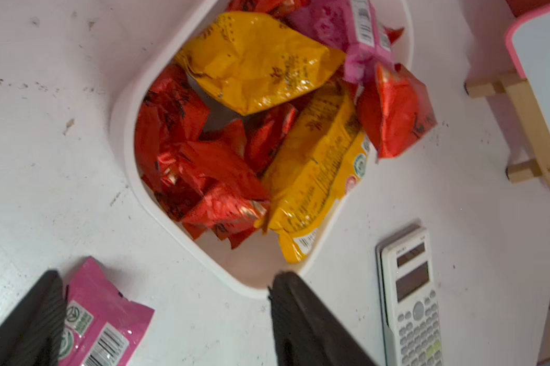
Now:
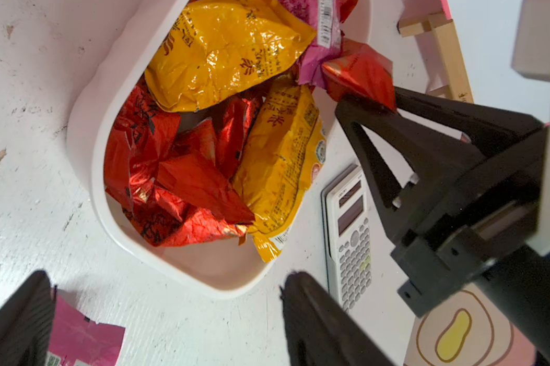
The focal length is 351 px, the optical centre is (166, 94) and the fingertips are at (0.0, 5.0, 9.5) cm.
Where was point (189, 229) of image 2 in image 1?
[209, 204]
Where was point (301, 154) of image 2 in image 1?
[337, 163]
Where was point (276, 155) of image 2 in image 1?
[309, 156]
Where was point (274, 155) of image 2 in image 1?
[307, 156]
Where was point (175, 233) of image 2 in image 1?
[195, 207]
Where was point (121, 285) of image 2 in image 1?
[155, 276]
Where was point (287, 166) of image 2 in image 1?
[319, 170]
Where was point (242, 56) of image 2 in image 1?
[272, 64]
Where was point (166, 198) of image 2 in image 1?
[189, 171]
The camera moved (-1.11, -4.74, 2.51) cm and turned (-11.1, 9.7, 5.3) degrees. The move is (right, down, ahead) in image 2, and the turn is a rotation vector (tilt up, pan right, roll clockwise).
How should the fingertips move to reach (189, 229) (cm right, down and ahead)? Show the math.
Match in image 1: (209, 204)
Lens distortion: small
Corrected for the turn = (209, 204) rotated by (11.1, -9.7, -5.3) degrees = (155, 131)
Shift in y = 131 - 229 = -98 px
Pixels from centre = 131 - 94 = 37 px
Depth = (focal length * move down - pixels from centre * move ahead) / shift = (351 * (-4.74) - 37 * 2.51) / (-98) = (-1663.74 - 92.87) / (-98) = -1756.61 / (-98) = 17.9 cm
Right of the camera ≈ 1.2 cm
Down from the camera ≈ 6.5 cm
From the fingertips = (right, down, depth) - fingertips = (1.2, 6.5, 17.9) - (0.0, 5.0, 9.5) = (1.2, 1.5, 8.4) cm
Between the fingers? no
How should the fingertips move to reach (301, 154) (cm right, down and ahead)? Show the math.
Match in image 1: (337, 163)
Lens distortion: small
Corrected for the turn = (337, 163) rotated by (11.1, -9.7, -5.3) degrees = (269, 80)
Shift in y = 80 - 154 = -74 px
Pixels from centre = 80 - 94 = -14 px
Depth = (focal length * move down - pixels from centre * move ahead) / shift = (351 * (-4.74) - (-14) * 2.51) / (-74) = (-1663.74 - (-35.14)) / (-74) = -1628.6 / (-74) = 22.0 cm
Right of the camera ≈ 8.5 cm
Down from the camera ≈ 3.5 cm
From the fingertips = (right, down, depth) - fingertips = (8.5, 3.5, 22.0) - (0.0, 5.0, 9.5) = (8.5, -1.5, 12.5) cm
Between the fingers? no
